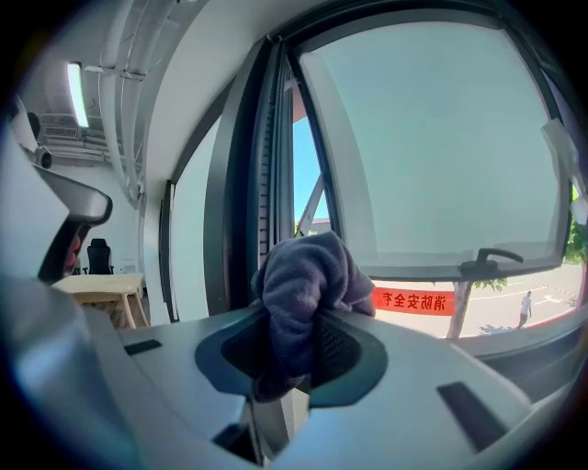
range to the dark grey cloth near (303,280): 3.3 inches
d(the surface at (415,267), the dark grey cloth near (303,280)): 15.4 inches
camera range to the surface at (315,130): 12.8 inches
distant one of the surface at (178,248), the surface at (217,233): the surface at (178,248)
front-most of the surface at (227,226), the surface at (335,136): the surface at (227,226)
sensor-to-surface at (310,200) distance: 11.6 inches
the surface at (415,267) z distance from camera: 11.8 inches
